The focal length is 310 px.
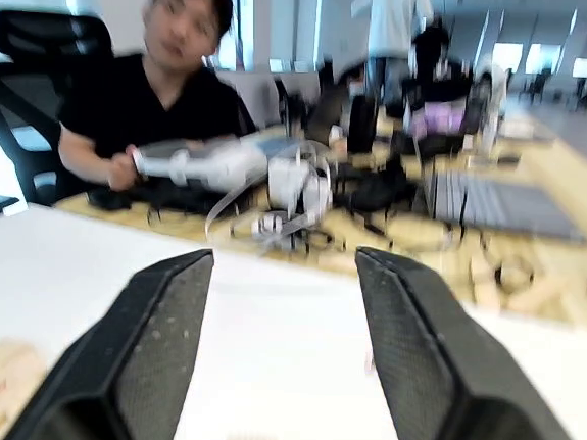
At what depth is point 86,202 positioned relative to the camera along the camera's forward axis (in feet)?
2.151

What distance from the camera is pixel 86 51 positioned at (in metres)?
1.062

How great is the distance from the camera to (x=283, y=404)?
0.264 meters

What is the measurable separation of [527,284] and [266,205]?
17.22 inches

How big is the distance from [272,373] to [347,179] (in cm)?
54.6

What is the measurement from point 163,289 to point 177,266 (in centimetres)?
1.0

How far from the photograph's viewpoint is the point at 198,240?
1.694 ft

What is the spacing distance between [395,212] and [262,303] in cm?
36.4

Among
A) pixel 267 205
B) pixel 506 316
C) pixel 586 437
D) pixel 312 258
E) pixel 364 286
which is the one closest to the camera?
pixel 364 286

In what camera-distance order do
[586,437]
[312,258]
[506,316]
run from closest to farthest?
[586,437], [506,316], [312,258]

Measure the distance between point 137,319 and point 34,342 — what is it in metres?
0.377

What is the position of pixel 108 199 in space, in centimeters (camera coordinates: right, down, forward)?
(-38.2, -4.2, 63.3)

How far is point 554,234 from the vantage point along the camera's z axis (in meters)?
0.538

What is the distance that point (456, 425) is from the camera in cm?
5.1

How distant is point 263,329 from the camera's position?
0.342m

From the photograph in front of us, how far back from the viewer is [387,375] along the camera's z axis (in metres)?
0.075

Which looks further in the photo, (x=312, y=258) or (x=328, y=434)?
(x=312, y=258)

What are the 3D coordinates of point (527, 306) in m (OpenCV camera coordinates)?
(0.281, 0.105, 0.378)

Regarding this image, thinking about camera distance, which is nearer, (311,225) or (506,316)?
(506,316)

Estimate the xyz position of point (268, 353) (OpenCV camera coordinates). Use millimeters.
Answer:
(-25, 139, 314)

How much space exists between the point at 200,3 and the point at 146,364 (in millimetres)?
892

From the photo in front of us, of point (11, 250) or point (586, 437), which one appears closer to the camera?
point (586, 437)

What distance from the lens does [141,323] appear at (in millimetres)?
59
